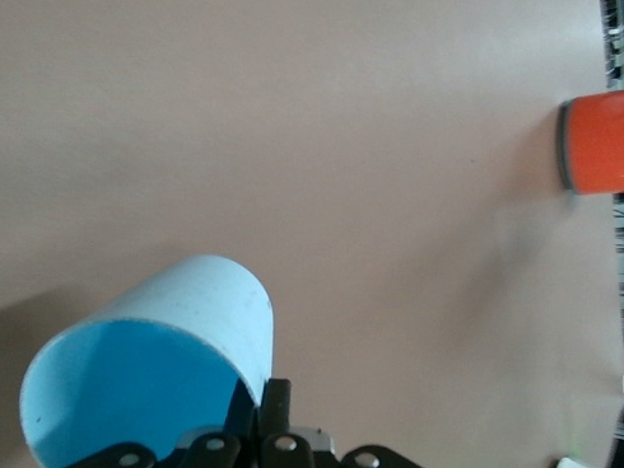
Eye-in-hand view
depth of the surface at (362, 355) 41.1 cm
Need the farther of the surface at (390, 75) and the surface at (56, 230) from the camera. the surface at (390, 75)
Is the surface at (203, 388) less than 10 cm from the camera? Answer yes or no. no
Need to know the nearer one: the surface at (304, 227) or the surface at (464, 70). the surface at (304, 227)
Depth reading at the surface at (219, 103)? 30.2 cm
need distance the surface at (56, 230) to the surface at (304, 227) 17.6 cm
